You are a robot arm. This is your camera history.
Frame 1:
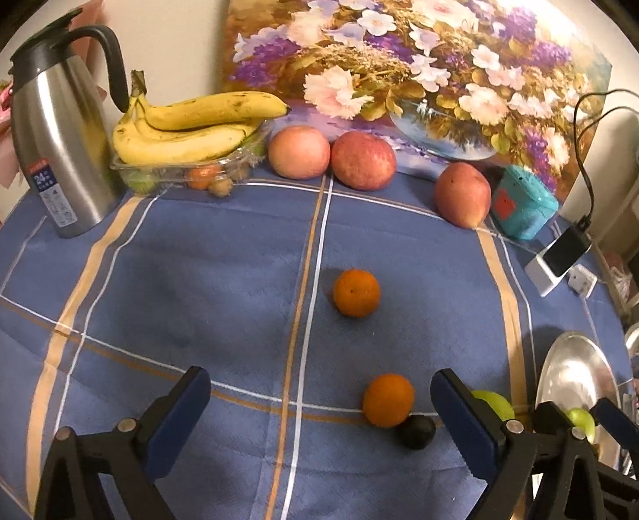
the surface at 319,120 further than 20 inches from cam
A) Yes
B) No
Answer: B
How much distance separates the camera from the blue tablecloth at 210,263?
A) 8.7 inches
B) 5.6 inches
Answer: A
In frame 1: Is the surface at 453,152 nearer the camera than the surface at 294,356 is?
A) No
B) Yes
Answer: A
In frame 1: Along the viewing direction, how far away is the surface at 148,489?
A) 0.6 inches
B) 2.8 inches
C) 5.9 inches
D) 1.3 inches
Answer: D
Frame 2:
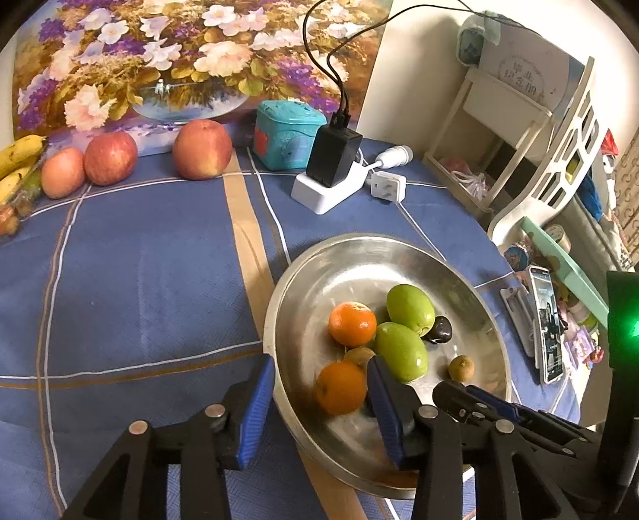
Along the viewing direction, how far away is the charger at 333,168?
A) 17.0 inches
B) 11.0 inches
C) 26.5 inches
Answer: B
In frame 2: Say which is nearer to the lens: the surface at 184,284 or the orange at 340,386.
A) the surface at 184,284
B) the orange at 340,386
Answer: B
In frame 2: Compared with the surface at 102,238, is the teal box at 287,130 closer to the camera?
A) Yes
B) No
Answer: B
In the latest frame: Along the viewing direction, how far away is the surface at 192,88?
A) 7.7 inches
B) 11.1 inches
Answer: B
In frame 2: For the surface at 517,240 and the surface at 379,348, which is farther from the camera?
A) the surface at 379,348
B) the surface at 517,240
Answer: B
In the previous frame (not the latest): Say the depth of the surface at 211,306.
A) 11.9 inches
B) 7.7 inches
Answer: B
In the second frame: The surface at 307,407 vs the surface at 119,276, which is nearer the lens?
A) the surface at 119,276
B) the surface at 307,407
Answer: B
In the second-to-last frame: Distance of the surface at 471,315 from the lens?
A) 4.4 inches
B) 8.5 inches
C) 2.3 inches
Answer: B
